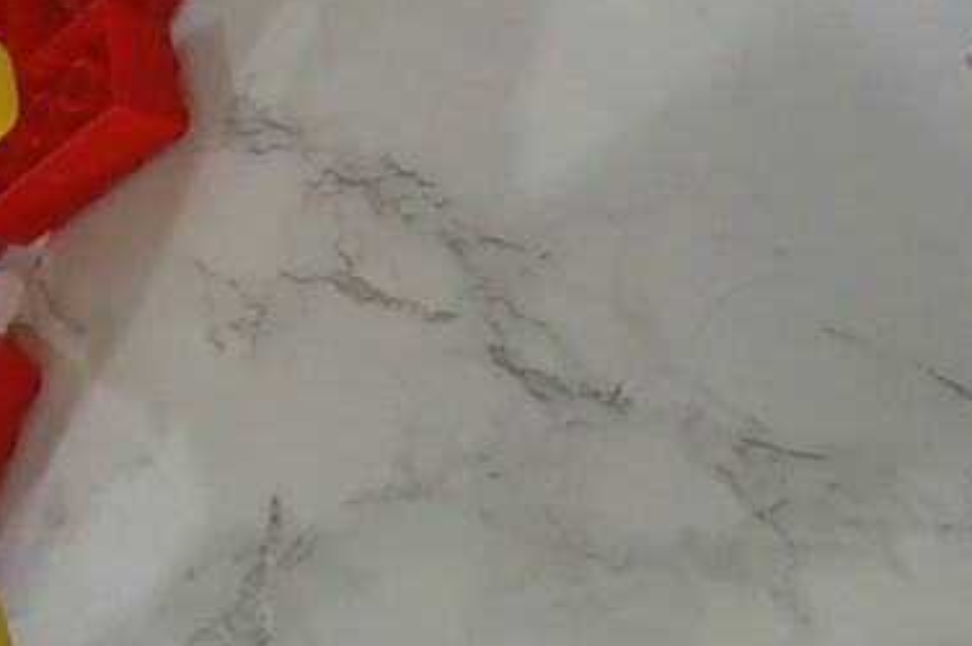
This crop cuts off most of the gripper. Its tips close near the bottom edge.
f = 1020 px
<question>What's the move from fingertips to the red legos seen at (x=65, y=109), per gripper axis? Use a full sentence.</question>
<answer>Along the gripper's own axes, the red legos seen at (x=65, y=109) is offset from the fingertips by 10.4 cm left, 0.2 cm up and 15.6 cm forward.</answer>
